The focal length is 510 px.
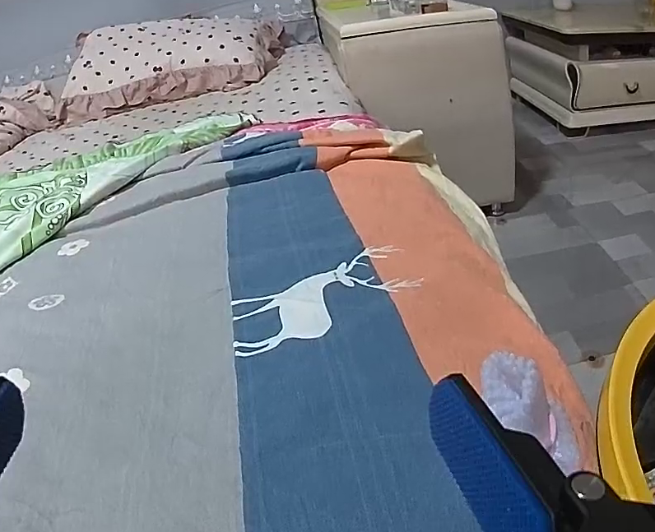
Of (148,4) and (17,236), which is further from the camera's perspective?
(148,4)

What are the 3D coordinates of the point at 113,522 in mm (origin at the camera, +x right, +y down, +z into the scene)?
(-124, 162, 264)

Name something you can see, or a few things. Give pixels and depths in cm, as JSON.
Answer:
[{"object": "bedside cabinet", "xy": [424, 63], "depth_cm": 122.2}, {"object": "yellow-rimmed trash bin", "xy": [638, 351], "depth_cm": 28.4}]

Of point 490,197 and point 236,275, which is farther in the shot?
point 490,197

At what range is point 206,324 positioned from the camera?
0.434 m

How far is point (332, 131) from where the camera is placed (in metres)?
0.736

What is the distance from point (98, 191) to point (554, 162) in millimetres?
1588

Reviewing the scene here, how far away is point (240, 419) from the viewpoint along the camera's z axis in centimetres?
33.1

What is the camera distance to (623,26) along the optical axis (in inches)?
67.54

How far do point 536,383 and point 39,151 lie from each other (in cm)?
146.6

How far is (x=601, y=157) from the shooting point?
5.620 ft

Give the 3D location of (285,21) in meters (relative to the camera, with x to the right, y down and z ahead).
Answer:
(-0.137, -0.949, 1.810)

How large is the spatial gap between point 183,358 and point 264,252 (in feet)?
0.497

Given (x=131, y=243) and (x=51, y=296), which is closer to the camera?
(x=51, y=296)

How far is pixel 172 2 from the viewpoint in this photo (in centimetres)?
177.6

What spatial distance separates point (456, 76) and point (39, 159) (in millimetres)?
1162

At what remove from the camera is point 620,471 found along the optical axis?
0.216 m

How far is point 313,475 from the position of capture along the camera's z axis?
280 millimetres
